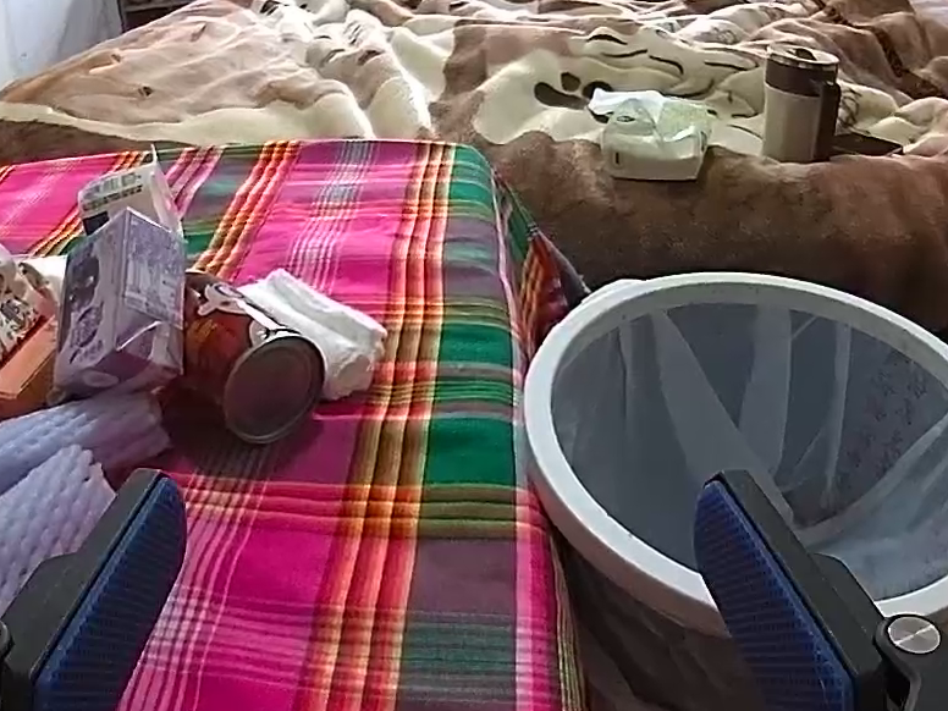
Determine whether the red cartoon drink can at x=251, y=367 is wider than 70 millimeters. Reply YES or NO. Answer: NO
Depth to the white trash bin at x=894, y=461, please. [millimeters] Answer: 355 millimeters
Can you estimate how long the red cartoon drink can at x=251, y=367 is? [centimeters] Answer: 6.4 centimeters
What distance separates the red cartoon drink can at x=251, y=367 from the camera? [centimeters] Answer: 29.2 centimeters
